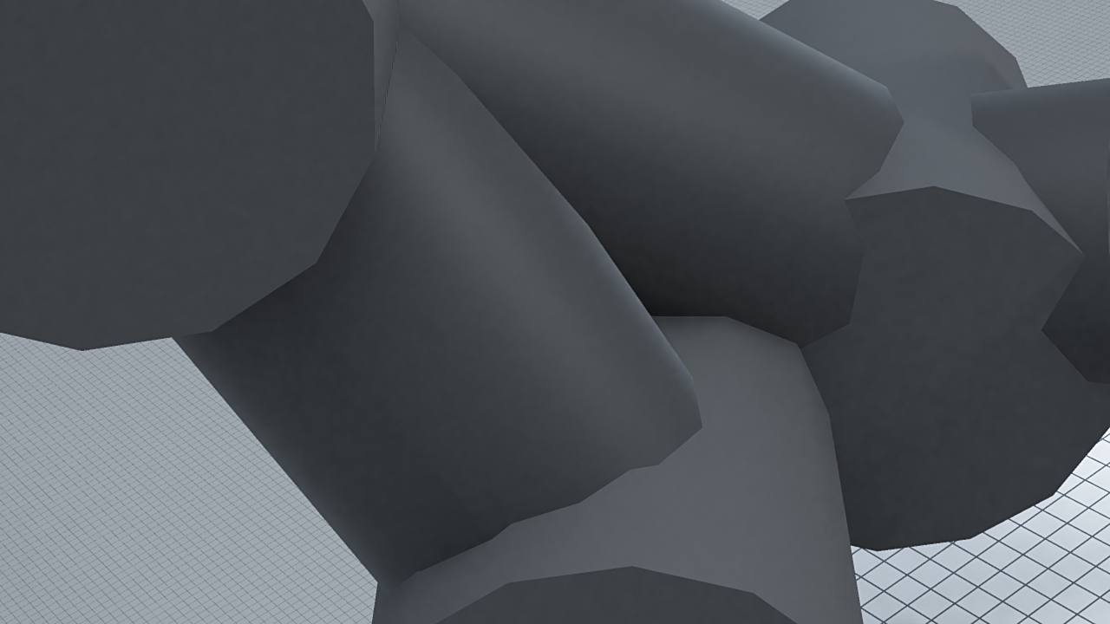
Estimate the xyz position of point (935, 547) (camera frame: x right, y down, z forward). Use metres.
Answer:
(0.115, 0.071, 0.612)

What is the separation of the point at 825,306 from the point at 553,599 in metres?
0.120

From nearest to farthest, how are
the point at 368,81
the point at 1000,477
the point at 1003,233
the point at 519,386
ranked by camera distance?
the point at 368,81 → the point at 519,386 → the point at 1003,233 → the point at 1000,477

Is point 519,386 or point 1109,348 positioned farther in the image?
point 1109,348

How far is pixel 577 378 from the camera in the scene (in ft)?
1.265

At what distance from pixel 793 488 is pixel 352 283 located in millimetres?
110

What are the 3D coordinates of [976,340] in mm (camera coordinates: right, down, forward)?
(98, 7, 472)

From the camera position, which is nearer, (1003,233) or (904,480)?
(1003,233)

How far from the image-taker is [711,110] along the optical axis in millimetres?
420

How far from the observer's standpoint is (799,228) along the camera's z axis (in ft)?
1.455

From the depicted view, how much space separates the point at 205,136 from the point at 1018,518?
0.364 metres

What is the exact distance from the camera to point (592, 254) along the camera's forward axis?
400mm

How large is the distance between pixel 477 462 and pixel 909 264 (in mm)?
131

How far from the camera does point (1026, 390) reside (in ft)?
1.571

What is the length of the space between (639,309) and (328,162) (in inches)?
4.15

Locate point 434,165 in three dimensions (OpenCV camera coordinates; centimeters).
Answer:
(-2.2, -2.6, 36.3)

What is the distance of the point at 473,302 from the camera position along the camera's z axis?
37.1 cm

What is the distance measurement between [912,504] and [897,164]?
8.9 centimetres

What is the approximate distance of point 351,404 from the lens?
0.373 meters

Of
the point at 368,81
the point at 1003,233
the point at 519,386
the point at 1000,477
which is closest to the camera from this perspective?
the point at 368,81

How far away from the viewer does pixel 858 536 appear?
50.3cm

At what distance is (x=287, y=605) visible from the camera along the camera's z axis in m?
1.715
